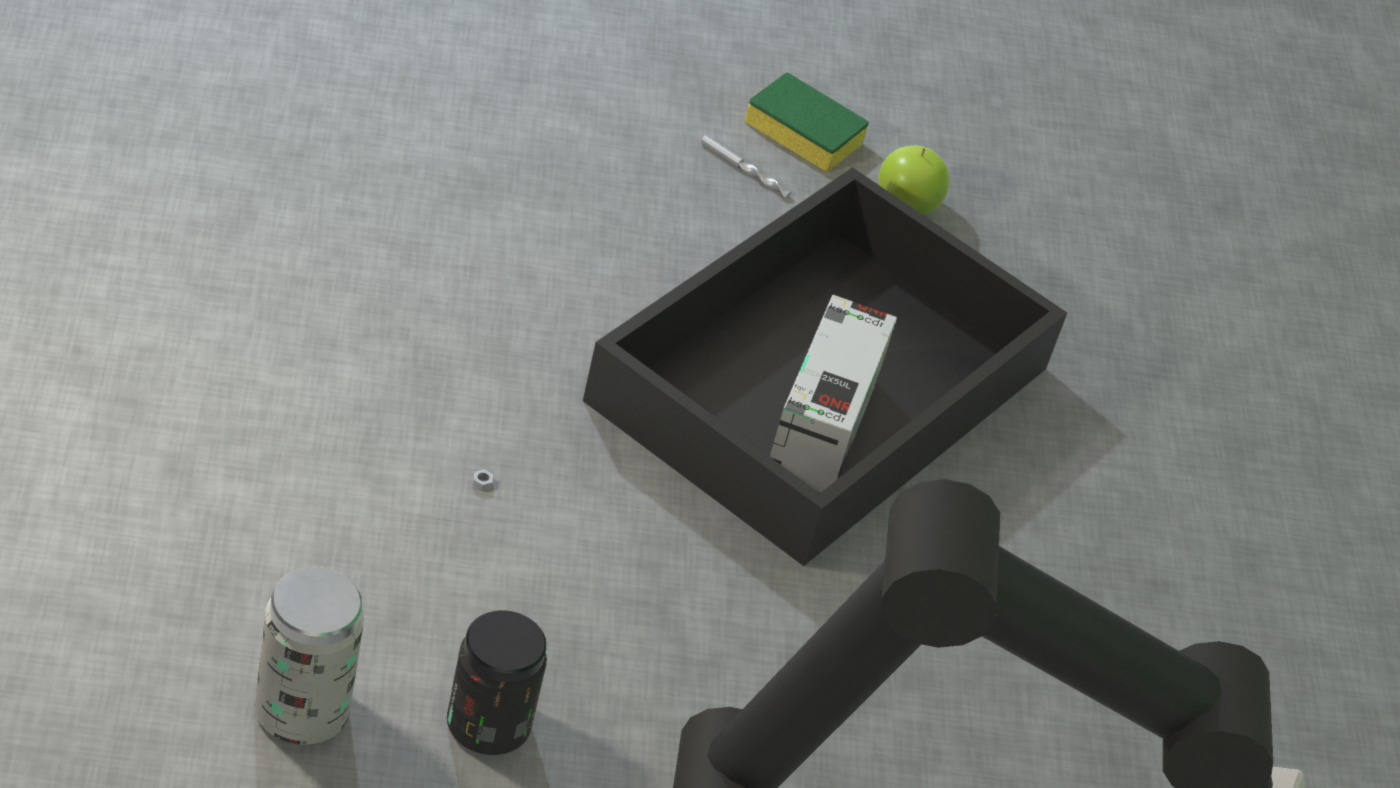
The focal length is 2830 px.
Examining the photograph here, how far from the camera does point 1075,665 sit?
6.282ft

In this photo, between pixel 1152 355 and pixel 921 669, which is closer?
pixel 921 669

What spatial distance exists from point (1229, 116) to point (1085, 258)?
324 millimetres

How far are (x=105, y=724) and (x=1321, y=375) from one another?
1.239 metres

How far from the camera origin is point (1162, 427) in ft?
8.767

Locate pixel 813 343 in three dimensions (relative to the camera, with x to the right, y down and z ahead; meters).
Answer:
(0.101, -0.045, 2.534)

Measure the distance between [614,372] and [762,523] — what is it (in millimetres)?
188

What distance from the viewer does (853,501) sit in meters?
2.466

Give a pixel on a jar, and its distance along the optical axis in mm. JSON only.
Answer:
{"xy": [309, 655], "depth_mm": 2144}

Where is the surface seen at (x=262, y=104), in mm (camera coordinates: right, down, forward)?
(-426, -282, 2760)

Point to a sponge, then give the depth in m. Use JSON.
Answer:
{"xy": [806, 121], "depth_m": 2.850}

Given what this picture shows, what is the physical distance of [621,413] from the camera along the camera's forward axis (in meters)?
2.526

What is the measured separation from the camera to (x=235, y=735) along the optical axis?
2.222m

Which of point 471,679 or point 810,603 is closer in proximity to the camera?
point 471,679

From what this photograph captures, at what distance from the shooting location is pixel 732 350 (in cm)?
263.3

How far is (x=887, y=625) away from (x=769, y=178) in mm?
986

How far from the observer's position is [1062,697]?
241.0 centimetres

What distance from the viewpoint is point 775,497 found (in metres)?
2.442

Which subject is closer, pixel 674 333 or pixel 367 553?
pixel 367 553
